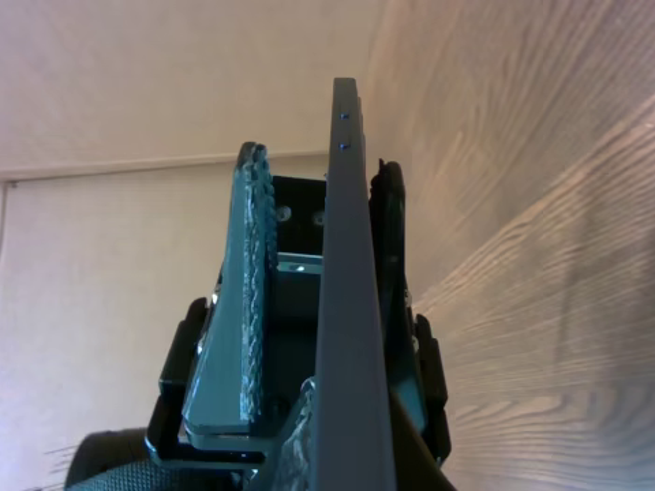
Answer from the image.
Q: Estimate how far from the lens the spot at x=577, y=281 is. I need it in centimetres.
A: 34.2 centimeters
Q: For this image, determine the depth of the spot at x=389, y=142. I need it in centimetres.
A: 67.6 centimeters
Q: Report the point-to-point distance between the spot at x=420, y=33 and the spot at x=389, y=142. I need it in centimetres.
A: 18.4 centimeters
Q: what is distance between the spot at x=17, y=138 and the spot at x=113, y=362
I need it in centimetres.
A: 41.5 centimeters
